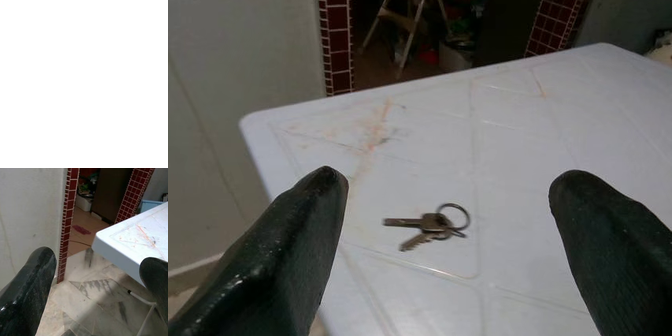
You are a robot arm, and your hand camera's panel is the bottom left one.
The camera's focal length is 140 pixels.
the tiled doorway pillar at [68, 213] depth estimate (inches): 30.9
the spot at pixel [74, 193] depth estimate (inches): 28.9
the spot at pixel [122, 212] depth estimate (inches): 59.9
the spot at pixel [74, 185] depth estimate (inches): 27.8
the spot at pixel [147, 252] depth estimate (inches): 13.2
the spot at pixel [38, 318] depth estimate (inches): 2.8
